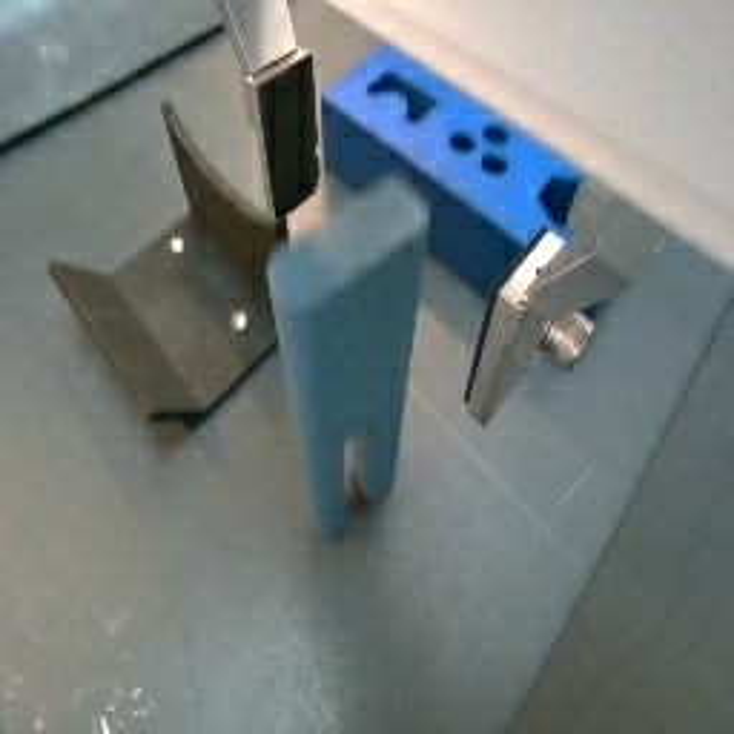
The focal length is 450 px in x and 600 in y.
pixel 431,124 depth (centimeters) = 32.5
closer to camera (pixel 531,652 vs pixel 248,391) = pixel 531,652
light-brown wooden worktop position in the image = Can't see any light-brown wooden worktop.
